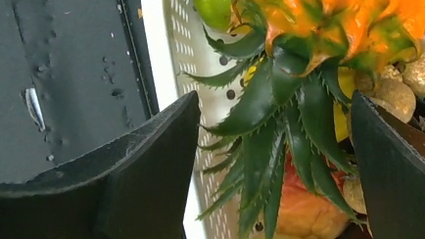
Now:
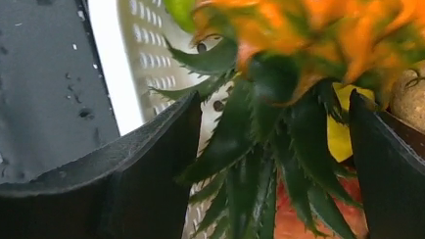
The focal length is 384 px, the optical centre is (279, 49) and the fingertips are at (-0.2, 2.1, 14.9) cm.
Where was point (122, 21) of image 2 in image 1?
[165, 12]
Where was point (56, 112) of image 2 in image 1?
[92, 89]
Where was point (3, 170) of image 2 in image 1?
[45, 136]
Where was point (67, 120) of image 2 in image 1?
[100, 98]
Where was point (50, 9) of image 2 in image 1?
[94, 1]
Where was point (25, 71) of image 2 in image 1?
[70, 52]
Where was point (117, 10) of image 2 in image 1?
[162, 2]
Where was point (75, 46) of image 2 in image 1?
[113, 34]
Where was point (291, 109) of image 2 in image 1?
[301, 90]
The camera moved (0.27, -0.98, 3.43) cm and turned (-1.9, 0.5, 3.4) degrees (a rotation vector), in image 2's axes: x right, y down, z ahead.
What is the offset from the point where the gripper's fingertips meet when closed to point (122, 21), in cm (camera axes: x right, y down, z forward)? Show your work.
In image 1: (165, 12)
Lens distortion: small
Without the rotation = (165, 12) rotated by (1.9, -0.5, -3.4) degrees = (159, 6)
Parallax in x = 159 − 122 = 37 px
Pixels from centre = 159 − 279 = -120 px
Depth = (focal length × move right − pixels from centre × move ahead) / parallax = (384 × 0.27 − (-120) × 3.43) / 37 = (103.68 − (-411.6)) / 37 = 515.28 / 37 = 13.9 cm
Right of the camera = (x − centre x) × depth / focal length = (122 − 279) × 13.9 / 384 = -5.7 cm
Down from the camera = (y − centre y) × depth / focal length = (21 − 49) × 13.9 / 384 = -1.0 cm
Offset = (right, down, depth) − fingertips = (-5.7, -1.0, 13.9) − (-0.2, 2.1, 14.9) = (-5.5, -3.1, -1.0) cm
Would the fingertips close on that exact spot? no
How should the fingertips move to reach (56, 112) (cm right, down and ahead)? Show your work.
In image 1: (92, 89)
Lens distortion: small
Without the rotation = (92, 89) rotated by (1.9, -0.5, -3.4) degrees = (91, 87)
Parallax in x = 91 − 56 = 35 px
Pixels from centre = 91 − 279 = -188 px
Depth = (focal length × move right − pixels from centre × move ahead) / parallax = (384 × 0.27 − (-188) × 3.43) / 35 = (103.68 − (-644.84)) / 35 = 748.52 / 35 = 21.4 cm
Right of the camera ≈ -12.6 cm
Down from the camera ≈ 3.5 cm
Offset = (right, down, depth) − fingertips = (-12.6, 3.5, 21.4) − (-0.2, 2.1, 14.9) = (-12.4, 1.4, 6.5) cm
Would the fingertips close on that exact spot? no
